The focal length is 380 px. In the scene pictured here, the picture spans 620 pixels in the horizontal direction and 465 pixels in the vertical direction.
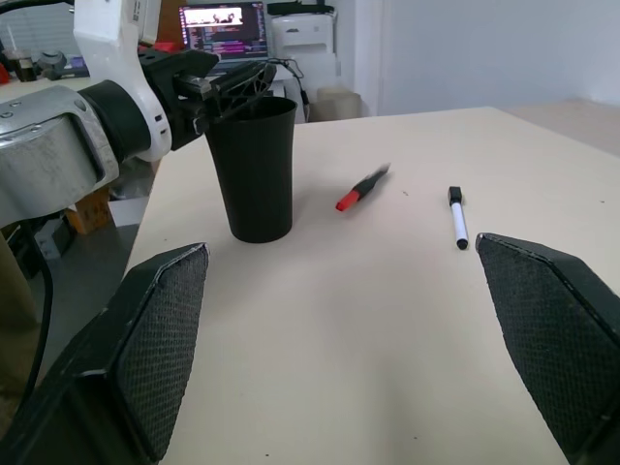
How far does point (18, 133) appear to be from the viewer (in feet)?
0.604

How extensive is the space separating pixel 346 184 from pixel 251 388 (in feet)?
0.899

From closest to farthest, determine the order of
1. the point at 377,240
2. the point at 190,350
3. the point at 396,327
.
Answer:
the point at 190,350, the point at 396,327, the point at 377,240

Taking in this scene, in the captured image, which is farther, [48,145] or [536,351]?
[48,145]

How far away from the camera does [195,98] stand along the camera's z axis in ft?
0.808

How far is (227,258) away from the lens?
1.093 ft

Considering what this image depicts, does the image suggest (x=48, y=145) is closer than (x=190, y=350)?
No

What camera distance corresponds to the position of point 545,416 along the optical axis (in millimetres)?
74

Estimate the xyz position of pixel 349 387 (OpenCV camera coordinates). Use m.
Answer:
(0.026, 0.088, 0.214)

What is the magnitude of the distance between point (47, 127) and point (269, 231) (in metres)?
0.192

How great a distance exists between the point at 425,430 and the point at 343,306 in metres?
0.101

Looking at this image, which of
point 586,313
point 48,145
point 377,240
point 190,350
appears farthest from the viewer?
point 377,240

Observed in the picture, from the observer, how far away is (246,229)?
1.129 feet

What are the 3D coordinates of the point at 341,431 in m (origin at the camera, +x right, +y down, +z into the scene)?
(0.019, 0.103, 0.193)

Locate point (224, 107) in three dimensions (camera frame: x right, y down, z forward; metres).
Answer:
(-0.056, -0.086, 0.266)

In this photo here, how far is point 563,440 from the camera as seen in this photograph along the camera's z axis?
69mm

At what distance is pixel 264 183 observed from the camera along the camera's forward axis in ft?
1.045

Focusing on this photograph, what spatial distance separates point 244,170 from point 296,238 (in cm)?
8.5

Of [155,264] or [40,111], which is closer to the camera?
[155,264]

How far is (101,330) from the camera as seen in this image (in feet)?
0.201

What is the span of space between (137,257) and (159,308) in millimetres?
295

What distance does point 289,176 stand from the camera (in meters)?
0.339

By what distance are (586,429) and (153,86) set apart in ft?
0.835
